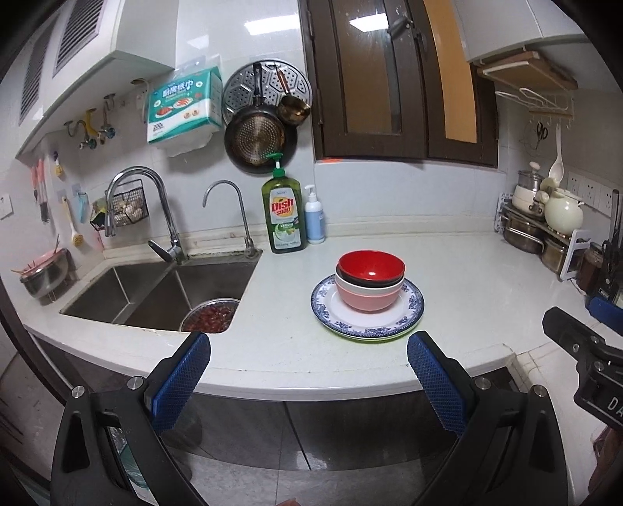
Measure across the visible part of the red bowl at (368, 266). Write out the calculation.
Real size ≈ 12.1 cm
Opposite edges: (338, 260), (404, 272)
Apparent size = √((404 - 338)² + (272 - 260)²) = 67 px
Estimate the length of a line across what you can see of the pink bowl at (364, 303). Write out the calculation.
Real size ≈ 9.8 cm
Opposite edges: (340, 297), (396, 299)
Apparent size = √((396 - 340)² + (299 - 297)²) = 56 px
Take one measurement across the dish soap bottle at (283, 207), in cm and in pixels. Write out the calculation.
Real size ≈ 29.0 cm
Opposite edges: (275, 152), (290, 252)
Apparent size = √((290 - 275)² + (252 - 152)²) = 101 px
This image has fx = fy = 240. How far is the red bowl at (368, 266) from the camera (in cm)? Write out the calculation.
Distance from the camera = focal length × real size / apparent size = 240 × 12.1 / 67 = 43.3 cm
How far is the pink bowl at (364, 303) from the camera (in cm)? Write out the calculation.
Distance from the camera = focal length × real size / apparent size = 240 × 9.8 / 56 = 42.0 cm
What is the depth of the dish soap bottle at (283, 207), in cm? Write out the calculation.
Distance from the camera = focal length × real size / apparent size = 240 × 29.0 / 101 = 68.9 cm
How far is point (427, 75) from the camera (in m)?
0.560
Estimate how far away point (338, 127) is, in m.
0.676
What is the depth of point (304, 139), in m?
0.657
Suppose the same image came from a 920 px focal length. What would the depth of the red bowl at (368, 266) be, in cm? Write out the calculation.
Distance from the camera = focal length × real size / apparent size = 920 × 12.1 / 67 = 166.1 cm
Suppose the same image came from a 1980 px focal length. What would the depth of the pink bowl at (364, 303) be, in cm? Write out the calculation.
Distance from the camera = focal length × real size / apparent size = 1980 × 9.8 / 56 = 346.5 cm
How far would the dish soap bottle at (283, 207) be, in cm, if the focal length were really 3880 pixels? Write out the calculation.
Distance from the camera = focal length × real size / apparent size = 3880 × 29.0 / 101 = 1114.1 cm
